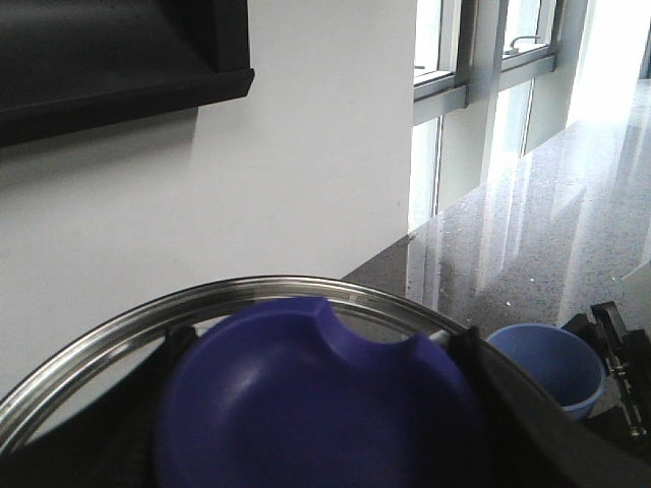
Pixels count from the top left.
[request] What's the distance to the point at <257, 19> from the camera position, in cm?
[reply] 48.3 centimeters
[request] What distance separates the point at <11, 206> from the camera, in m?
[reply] 0.356 meters
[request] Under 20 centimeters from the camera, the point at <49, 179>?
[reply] no
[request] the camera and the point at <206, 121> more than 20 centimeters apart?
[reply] yes
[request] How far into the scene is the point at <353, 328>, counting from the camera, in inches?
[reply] 10.1 inches
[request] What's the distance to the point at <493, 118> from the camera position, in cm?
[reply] 165.9 centimeters
